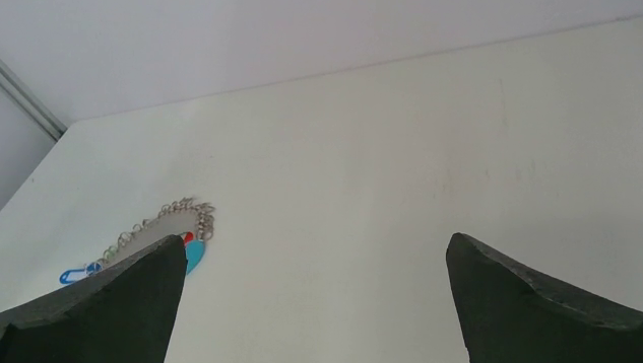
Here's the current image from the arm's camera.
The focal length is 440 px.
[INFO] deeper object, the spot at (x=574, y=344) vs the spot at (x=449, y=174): The spot at (x=449, y=174)
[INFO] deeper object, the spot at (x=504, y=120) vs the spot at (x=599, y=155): The spot at (x=504, y=120)
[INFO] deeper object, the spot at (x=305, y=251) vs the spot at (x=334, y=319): The spot at (x=305, y=251)
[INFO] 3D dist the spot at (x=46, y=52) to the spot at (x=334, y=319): 777mm
